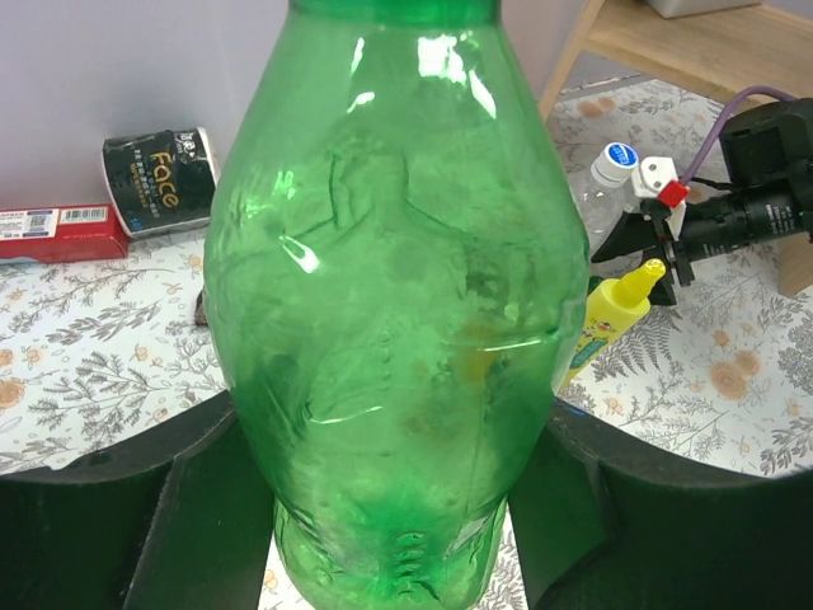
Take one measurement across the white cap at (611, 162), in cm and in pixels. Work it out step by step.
Actual size ≈ 3.1 cm
Opposite edges: (601, 154), (629, 176)
Apparent size = √((629 - 601)² + (176 - 154)²) = 36 px
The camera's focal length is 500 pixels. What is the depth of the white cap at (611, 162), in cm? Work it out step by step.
Distance from the camera = focal length × actual size / apparent size = 500 × 3.1 / 36 = 43.1 cm
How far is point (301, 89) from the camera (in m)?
0.062
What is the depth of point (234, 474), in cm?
9.2
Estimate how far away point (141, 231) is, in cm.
52.5
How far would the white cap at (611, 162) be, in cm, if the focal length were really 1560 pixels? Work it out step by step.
Distance from the camera = focal length × actual size / apparent size = 1560 × 3.1 / 36 = 134.3 cm
